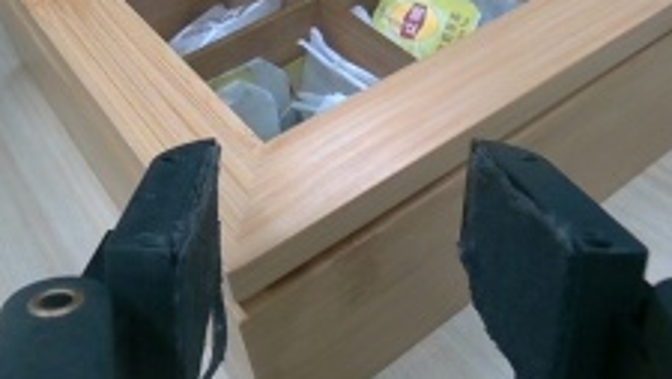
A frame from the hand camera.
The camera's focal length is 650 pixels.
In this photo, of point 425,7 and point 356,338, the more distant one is point 425,7.
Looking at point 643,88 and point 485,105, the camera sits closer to point 485,105.
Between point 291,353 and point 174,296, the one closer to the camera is point 174,296.
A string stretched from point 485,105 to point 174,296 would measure 10 cm.
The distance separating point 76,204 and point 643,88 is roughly 20 cm.
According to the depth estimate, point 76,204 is 25 cm from the camera.
